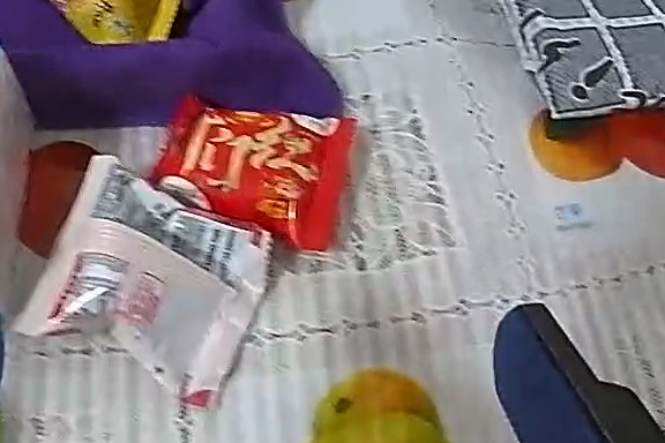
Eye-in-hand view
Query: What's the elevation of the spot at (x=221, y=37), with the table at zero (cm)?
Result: about 3.3 centimetres
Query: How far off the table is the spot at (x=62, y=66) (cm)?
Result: about 3.3 centimetres
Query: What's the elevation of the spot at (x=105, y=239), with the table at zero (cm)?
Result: about 2.7 centimetres
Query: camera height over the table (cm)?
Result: about 21.6 centimetres
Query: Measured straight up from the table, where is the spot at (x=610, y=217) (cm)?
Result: about 0.0 centimetres
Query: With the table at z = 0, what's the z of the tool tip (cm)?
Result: about 9.3 centimetres
